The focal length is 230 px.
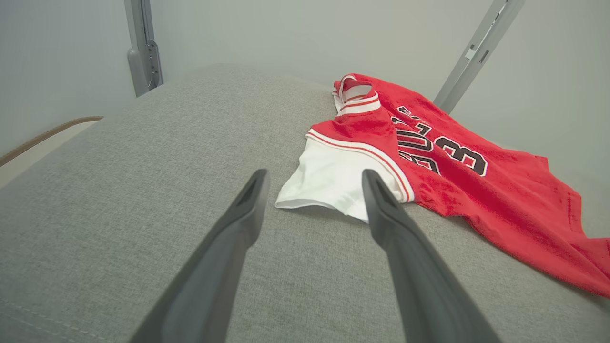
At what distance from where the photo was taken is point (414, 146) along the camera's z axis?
12.91 inches

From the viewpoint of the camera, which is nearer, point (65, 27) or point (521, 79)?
point (65, 27)

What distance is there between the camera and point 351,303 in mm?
181

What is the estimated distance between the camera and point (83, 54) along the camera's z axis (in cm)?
52.2

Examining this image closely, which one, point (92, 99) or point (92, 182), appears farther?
point (92, 99)

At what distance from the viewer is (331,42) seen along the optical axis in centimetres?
70.6

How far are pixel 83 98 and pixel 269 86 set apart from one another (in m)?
0.506

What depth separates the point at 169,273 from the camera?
0.168 m

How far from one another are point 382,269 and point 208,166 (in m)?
0.194

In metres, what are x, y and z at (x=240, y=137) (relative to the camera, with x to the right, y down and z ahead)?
(-0.078, -0.031, 0.282)

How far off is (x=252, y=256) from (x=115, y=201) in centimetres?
12.7

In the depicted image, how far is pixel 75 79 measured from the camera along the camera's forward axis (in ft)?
1.712

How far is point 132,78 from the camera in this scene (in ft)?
2.280

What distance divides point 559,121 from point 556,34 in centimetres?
28.6

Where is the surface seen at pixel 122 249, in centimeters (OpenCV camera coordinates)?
(-13.8, 6.5, 17.1)

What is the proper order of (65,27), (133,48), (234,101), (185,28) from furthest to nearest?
1. (185,28)
2. (133,48)
3. (65,27)
4. (234,101)

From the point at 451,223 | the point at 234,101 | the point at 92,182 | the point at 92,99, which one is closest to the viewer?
the point at 92,182

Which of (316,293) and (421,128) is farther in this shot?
(421,128)

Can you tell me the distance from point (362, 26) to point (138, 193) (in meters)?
0.703

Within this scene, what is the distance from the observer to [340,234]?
0.216 meters

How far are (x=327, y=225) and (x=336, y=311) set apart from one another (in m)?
0.071

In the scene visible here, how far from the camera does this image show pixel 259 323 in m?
0.162

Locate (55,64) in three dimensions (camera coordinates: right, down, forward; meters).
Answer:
(-0.534, -0.211, 0.467)
